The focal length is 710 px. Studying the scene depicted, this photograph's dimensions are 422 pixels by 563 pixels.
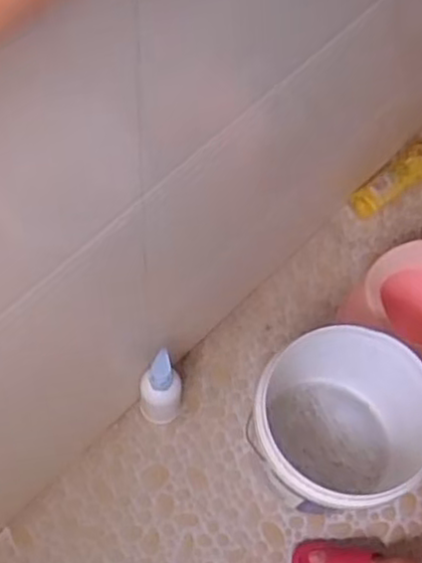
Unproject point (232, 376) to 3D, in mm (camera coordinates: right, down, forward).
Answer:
(37, 170, 1234)

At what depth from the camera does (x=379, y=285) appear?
119.6cm

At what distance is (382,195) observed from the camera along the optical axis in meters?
1.41

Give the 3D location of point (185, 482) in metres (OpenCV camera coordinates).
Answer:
(-0.043, 0.342, 1.157)

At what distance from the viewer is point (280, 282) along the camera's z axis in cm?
134.8

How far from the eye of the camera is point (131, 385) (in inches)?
47.01

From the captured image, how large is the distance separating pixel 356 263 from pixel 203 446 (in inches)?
18.38

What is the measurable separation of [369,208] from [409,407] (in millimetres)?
431

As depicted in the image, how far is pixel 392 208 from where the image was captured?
1.44 m

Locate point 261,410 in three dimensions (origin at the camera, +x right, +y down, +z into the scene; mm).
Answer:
(71, 184, 986)

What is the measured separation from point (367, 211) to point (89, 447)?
70.0 centimetres

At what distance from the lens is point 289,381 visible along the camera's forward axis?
1203 millimetres

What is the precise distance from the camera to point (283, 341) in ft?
4.19

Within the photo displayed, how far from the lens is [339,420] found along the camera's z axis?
45.67 inches

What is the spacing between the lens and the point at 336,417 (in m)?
1.17
